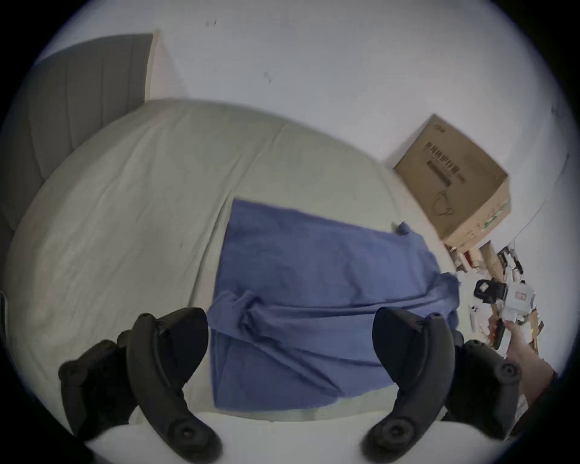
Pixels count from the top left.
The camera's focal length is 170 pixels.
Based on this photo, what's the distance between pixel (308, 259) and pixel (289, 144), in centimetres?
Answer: 41.0 cm
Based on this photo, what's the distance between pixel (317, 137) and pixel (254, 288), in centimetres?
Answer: 69.1 cm
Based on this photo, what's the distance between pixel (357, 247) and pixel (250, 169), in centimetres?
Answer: 27.8 cm
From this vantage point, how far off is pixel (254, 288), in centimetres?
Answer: Its depth is about 20.6 cm.
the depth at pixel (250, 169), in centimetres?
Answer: Maybe 35.0 cm.
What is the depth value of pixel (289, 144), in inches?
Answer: Approximately 20.0 in.
